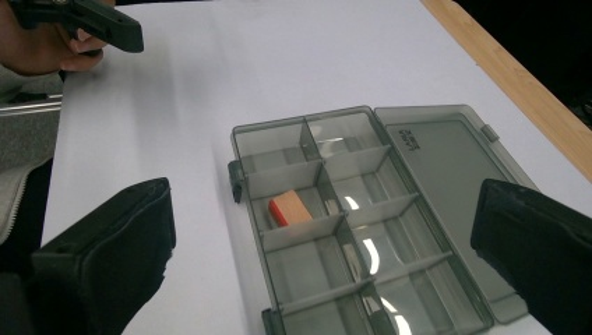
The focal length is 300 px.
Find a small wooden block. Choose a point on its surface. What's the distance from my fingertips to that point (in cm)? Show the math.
Where the fingertips would meet: pixel (319, 185), depth ≈ 11.2 cm
Small wooden block: pixel (288, 211), depth ≈ 24.6 cm
Forward = object depth − fingertip depth = 24.6 − 11.2 = 13.4 cm
Right of the fingertips ≈ -1.5 cm
Down from the fingertips ≈ 2.9 cm
Straight-line distance = √(forward² + right² + down²) = √(13.4² + (-1.5)² + 2.9²) = 13.8 cm
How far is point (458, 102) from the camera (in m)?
0.361
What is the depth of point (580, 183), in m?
0.311
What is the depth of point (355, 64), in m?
0.382
